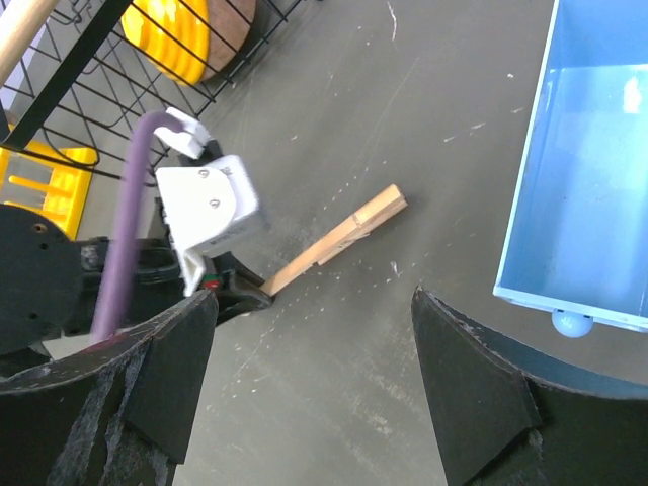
How deep is the blue bin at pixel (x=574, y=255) relative to the fingertips, in the gripper's pointing direction? (Unit: cm)
roughly 7.2 cm
What direction, left or right, puts the gripper in line with the blue bin?
right
